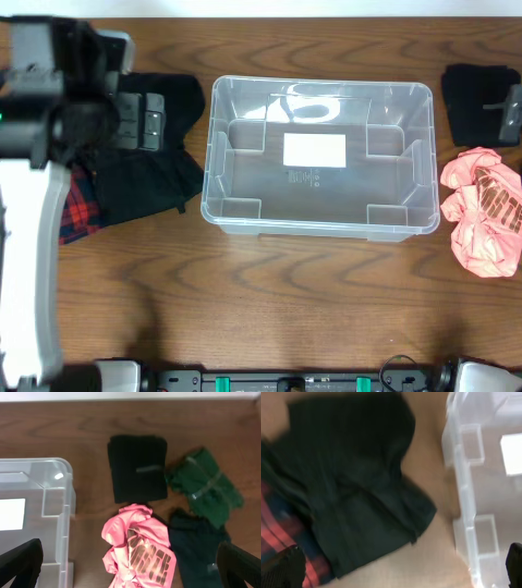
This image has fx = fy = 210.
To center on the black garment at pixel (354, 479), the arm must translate left.
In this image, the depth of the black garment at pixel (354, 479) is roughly 13 in.
